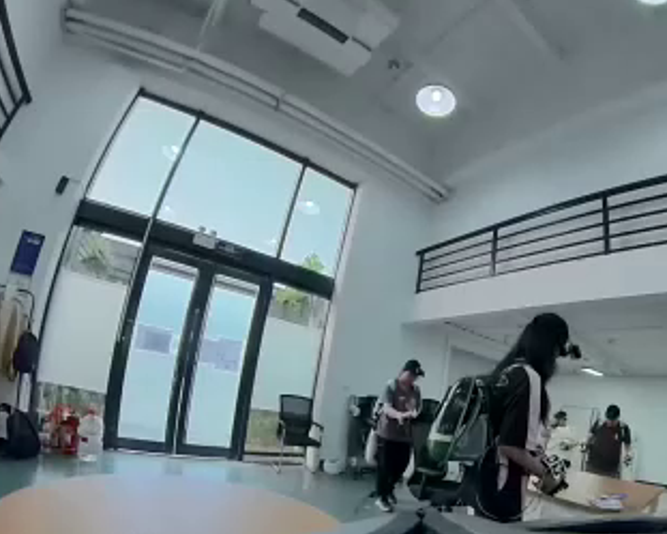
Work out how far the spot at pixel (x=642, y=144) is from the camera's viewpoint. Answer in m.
About 2.55 meters
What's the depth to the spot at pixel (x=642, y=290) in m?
About 2.09 meters
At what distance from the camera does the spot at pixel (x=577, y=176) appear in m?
About 3.16 meters
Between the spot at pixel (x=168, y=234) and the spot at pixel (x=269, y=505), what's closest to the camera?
The spot at pixel (x=269, y=505)
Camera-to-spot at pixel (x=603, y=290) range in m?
About 2.42 meters
